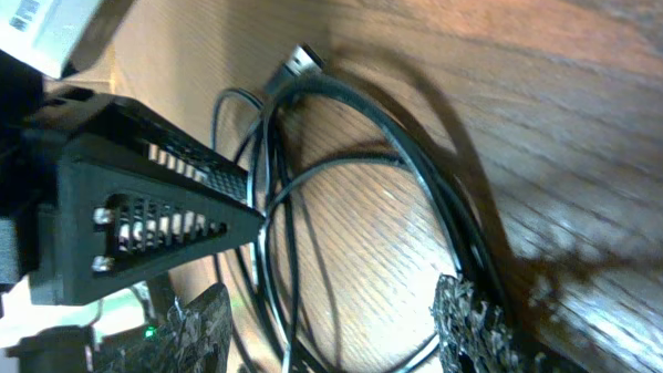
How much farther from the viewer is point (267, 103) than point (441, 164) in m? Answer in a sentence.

Taking point (441, 164) as the reference, point (267, 103) is farther away by 0.073 m.

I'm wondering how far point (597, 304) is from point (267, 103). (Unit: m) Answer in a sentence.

A string stretched from point (267, 103) to point (597, 304) would measure 0.147 m.

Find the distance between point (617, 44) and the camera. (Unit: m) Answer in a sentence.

Along the camera's viewing axis, point (617, 44) is 0.067 m out.

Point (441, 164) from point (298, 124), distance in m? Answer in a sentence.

Taking depth into account, point (441, 164) and point (298, 124) are 0.079 m apart.

